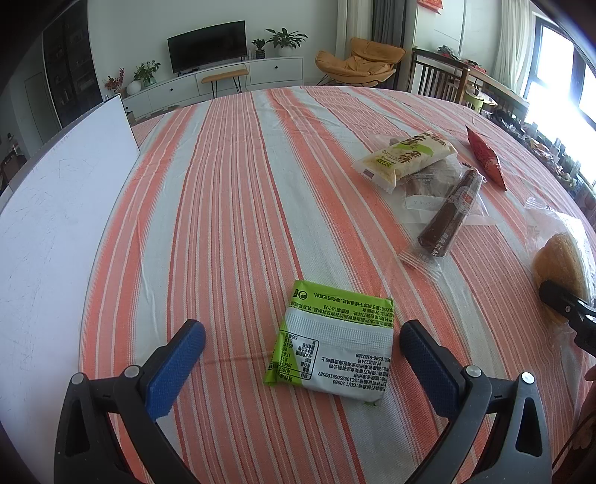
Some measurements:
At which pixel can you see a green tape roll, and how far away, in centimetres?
not in this picture

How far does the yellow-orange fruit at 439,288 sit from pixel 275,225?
not in the image

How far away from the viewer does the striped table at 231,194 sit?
about 18 cm

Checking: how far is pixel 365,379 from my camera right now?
about 9 cm

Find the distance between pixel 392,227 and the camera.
about 15 cm

